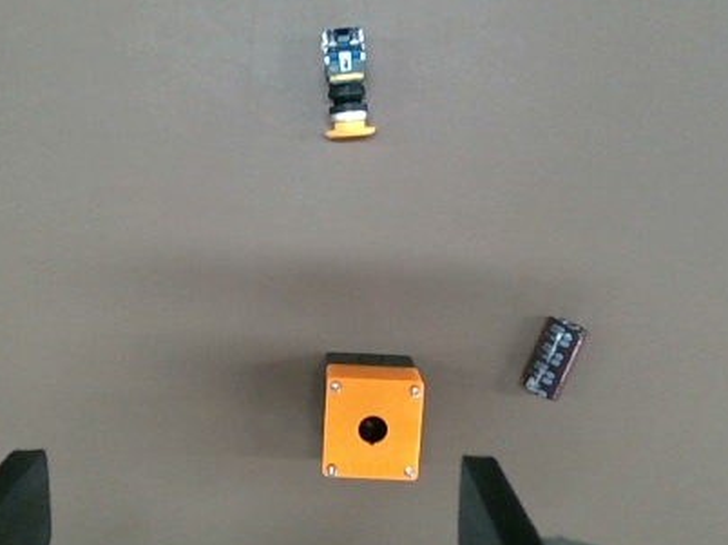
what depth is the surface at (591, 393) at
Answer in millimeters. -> 605
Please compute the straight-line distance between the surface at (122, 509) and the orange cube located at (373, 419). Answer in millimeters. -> 241
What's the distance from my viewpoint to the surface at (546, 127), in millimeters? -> 558
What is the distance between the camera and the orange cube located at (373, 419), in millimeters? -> 541
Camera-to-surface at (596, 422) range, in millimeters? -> 611
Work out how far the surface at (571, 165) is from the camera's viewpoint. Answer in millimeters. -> 566
